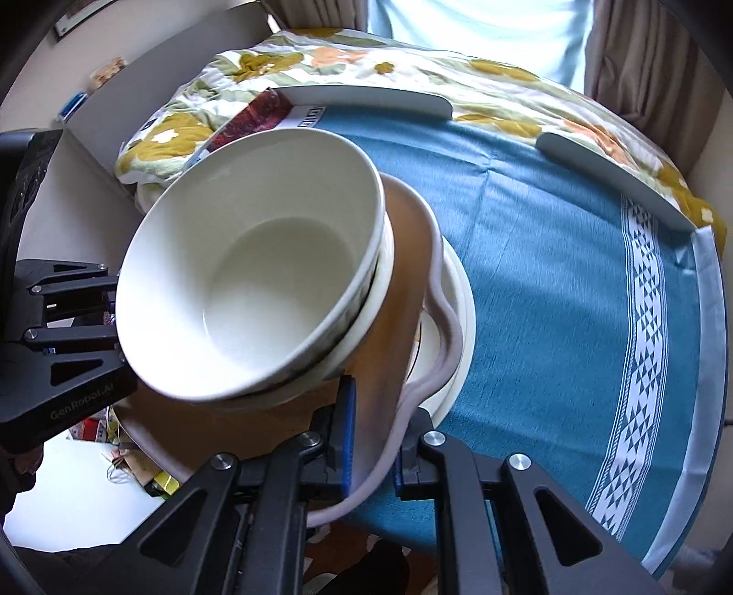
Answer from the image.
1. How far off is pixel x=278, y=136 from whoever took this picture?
About 10.4 centimetres.
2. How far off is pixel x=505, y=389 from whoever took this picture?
About 16.9 centimetres.
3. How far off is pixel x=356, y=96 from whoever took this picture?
About 28.3 centimetres.
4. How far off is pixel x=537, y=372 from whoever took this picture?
About 16.9 centimetres.
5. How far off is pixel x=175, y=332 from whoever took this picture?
About 9.9 centimetres.
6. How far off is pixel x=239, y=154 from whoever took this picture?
About 10.8 centimetres.
